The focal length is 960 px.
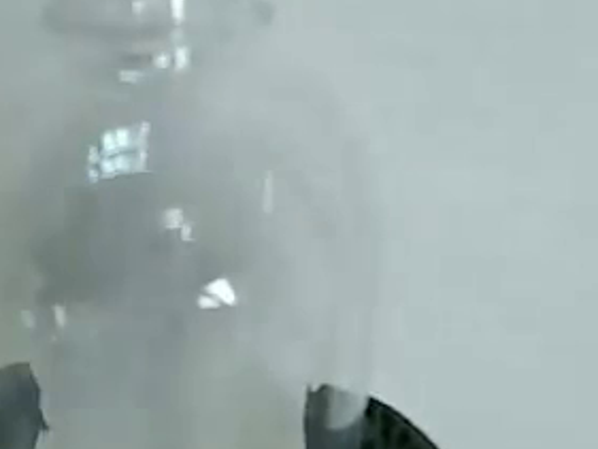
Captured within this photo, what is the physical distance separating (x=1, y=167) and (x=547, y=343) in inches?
3.46

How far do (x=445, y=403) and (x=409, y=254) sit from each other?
0.089 feet

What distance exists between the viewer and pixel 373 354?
0.151 m

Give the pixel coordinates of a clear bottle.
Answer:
(167,179)

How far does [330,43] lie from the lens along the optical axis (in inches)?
5.35

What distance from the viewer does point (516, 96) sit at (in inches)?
5.52

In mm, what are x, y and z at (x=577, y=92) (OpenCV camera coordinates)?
(38, -18, 141)

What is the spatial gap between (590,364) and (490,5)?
0.192 feet

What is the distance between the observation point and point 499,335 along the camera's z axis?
0.500 ft

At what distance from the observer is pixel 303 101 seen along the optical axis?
0.138m

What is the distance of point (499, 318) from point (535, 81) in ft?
0.118

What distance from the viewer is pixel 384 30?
0.136 meters

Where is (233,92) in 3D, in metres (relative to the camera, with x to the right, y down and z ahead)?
(-0.009, -0.019, 0.138)

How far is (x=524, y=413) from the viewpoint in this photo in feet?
0.518

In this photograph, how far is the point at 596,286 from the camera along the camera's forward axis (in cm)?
15.1
